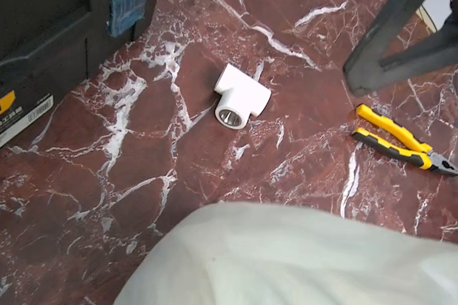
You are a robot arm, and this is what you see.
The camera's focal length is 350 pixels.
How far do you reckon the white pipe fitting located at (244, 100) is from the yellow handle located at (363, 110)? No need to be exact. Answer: 20 centimeters
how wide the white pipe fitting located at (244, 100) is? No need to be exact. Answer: 6 centimeters
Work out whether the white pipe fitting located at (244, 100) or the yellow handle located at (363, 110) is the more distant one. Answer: The yellow handle
